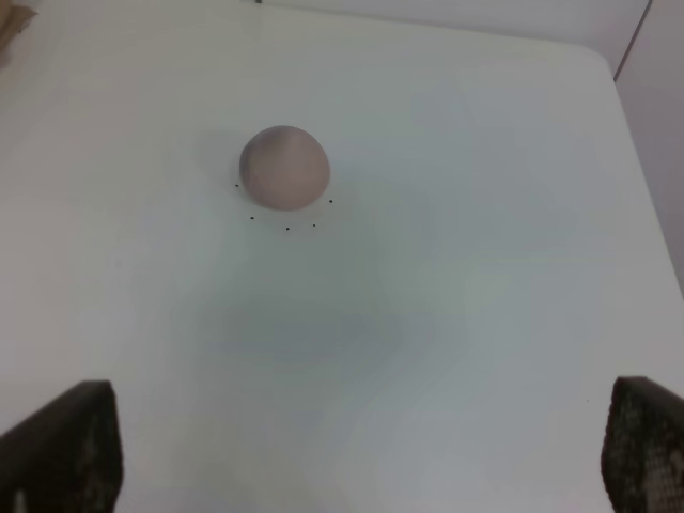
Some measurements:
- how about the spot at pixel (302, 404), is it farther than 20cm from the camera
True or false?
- true
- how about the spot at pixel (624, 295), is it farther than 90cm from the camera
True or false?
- false
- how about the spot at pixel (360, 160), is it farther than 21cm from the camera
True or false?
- true
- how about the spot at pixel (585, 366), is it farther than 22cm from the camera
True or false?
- true
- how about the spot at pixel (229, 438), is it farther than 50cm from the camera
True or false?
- false
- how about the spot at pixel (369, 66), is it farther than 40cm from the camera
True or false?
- true
